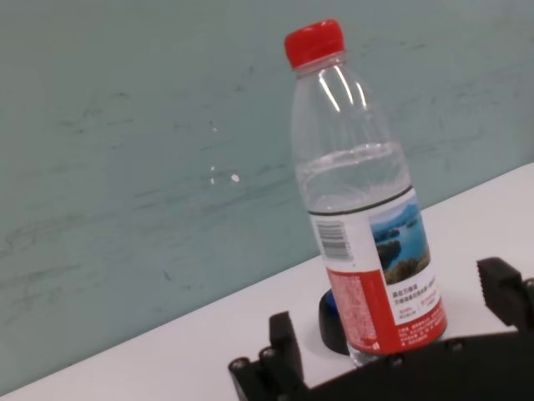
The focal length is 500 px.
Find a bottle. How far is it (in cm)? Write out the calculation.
Position in the image: (351, 169)
Edge pixels: (305, 204), (408, 172)
Span in the image = sqrt((408 - 305)**2 + (204 - 172)**2) = 108 px
Real span ~ 6.1 cm
Depth = focal length * real span / span in the image = 500 * 6.1 / 108 = 28.2 cm
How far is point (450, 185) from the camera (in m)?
0.69
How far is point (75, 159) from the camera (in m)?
0.50
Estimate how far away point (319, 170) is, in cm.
28.1
